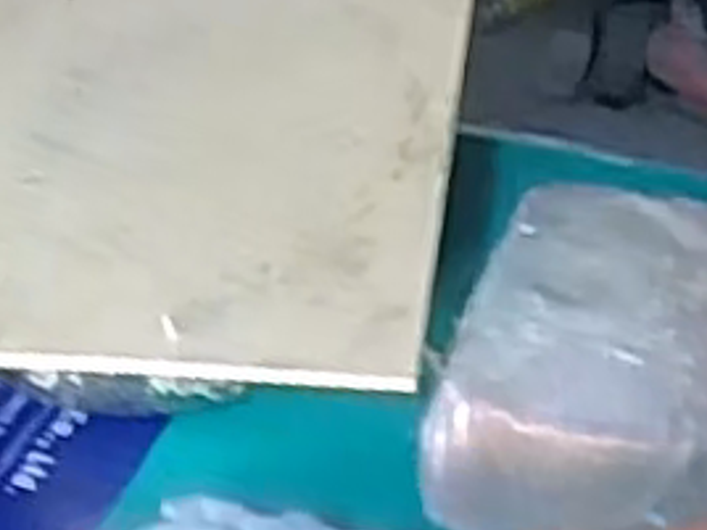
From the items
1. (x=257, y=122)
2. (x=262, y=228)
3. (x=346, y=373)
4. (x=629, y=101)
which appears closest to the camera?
(x=346, y=373)

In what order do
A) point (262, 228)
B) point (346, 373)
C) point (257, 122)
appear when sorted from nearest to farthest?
1. point (346, 373)
2. point (262, 228)
3. point (257, 122)

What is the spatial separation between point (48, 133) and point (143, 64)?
64 millimetres

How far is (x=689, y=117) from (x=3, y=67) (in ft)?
4.83

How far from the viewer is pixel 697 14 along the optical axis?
1.88 metres

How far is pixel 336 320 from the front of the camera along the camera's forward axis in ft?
1.67

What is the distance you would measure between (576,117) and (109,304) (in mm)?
1645

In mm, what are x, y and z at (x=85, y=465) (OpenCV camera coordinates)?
(-95, 71, 581)

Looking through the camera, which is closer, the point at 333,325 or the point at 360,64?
the point at 333,325

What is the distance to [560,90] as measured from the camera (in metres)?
2.12

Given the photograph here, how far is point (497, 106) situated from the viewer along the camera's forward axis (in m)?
2.08

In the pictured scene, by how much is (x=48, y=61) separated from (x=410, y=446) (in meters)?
0.22

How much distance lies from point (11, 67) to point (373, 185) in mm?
171

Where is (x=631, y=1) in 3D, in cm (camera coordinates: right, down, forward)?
(35.8, -33.9, 206.3)

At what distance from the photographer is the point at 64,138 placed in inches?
23.60

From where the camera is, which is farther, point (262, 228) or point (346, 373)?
point (262, 228)

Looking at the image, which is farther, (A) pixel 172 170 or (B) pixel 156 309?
(A) pixel 172 170

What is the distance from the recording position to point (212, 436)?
0.57 meters

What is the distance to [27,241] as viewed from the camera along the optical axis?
0.55 meters

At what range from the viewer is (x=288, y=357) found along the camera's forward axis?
19.55 inches

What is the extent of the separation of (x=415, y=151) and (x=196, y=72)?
0.11 metres

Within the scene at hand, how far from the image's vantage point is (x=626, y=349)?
1.710ft

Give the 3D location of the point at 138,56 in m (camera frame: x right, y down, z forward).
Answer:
(-0.088, -0.085, 0.657)
